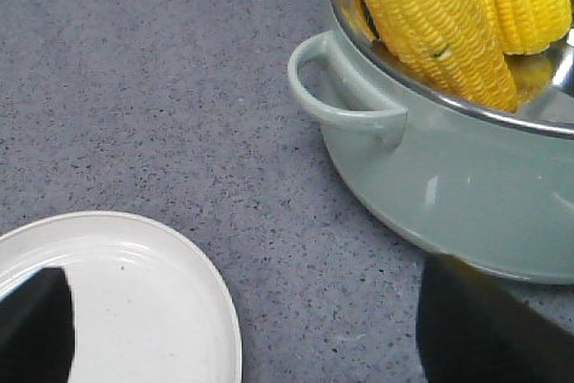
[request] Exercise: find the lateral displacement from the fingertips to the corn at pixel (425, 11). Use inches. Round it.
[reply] 3 inches right
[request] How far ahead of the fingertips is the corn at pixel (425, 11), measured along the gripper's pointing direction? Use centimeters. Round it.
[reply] 18 centimeters
